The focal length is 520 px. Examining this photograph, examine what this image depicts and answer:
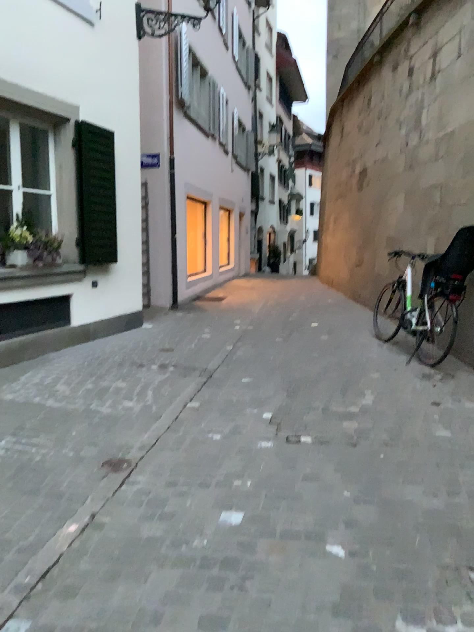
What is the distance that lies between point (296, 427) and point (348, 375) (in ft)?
4.71

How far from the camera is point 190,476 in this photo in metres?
2.89

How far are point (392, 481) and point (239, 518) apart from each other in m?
0.89

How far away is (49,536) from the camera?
2320mm

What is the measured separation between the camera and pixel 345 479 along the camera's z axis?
282cm

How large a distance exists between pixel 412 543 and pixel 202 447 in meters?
1.45

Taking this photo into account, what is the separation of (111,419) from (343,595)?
88.2 inches

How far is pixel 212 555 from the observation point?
7.07ft

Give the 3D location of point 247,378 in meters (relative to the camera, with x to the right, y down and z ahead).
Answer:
(0.10, 0.64, 4.88)

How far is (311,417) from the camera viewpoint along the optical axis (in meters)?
3.81

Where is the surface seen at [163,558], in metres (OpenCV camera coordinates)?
(-0.30, 1.02, 2.15)

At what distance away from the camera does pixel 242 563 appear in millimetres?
2102

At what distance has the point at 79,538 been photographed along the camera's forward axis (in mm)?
2307

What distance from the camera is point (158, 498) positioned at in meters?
2.65

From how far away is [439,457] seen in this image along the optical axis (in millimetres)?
3084

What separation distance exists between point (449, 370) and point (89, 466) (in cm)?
342

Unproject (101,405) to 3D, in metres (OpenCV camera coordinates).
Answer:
(-1.04, 0.74, 4.02)
